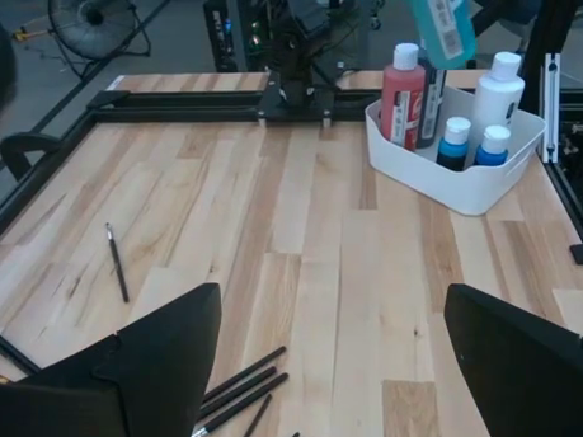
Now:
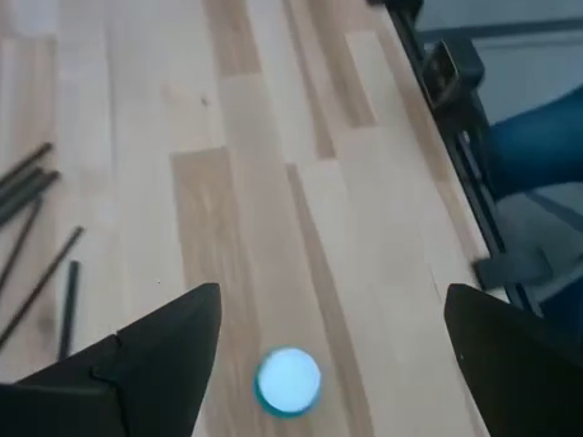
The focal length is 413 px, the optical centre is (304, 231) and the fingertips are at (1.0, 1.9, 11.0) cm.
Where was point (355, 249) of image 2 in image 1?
out of view
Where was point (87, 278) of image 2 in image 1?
out of view
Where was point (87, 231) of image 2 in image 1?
out of view
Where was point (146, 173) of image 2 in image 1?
[360, 394]
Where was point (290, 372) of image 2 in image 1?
out of view
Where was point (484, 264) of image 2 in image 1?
out of view
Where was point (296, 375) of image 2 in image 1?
out of view
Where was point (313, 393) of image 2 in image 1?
out of view
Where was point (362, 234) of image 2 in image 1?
out of view
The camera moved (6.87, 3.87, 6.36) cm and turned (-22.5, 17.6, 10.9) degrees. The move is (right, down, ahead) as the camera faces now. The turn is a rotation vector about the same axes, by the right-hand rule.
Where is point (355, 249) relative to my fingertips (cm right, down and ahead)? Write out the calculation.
Same point in image 1: out of view, so can't triangulate
Depth by eye ≈ 31.7 cm
Right of the camera = (x - centre x) * depth / focal length = (355 - 304) * 31.7 / 413 = 3.9 cm
Down from the camera = (y - centre y) * depth / focal length = (249 - 231) * 31.7 / 413 = 1.4 cm
From the fingertips = (right, down, depth) - fingertips = (3.9, 1.4, 31.7) - (1.0, 1.9, 11.0) = (2.9, -0.5, 20.7) cm
Between the fingers? no
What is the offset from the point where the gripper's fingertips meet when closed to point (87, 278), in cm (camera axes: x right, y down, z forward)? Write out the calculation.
Same point in image 1: out of view, so can't triangulate
Depth by eye ≈ 29.0 cm
Right of the camera ≈ -15.4 cm
Down from the camera ≈ 3.3 cm
From the fingertips = (right, down, depth) - fingertips = (-15.4, 3.3, 29.0) - (1.0, 1.9, 11.0) = (-16.4, 1.4, 18.0) cm
Between the fingers? no
